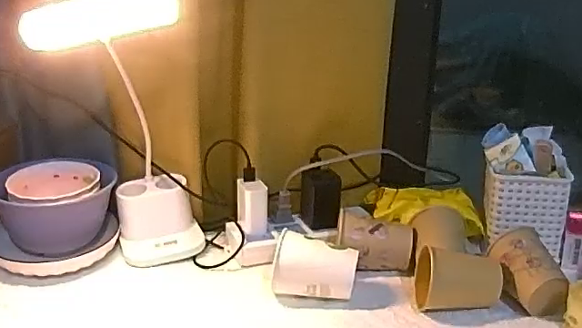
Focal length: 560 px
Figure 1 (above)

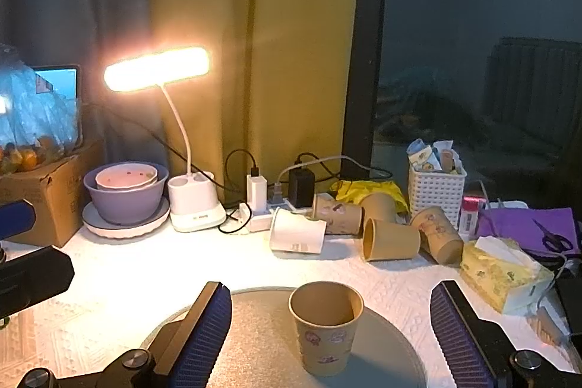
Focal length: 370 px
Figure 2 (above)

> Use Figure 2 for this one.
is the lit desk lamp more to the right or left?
left
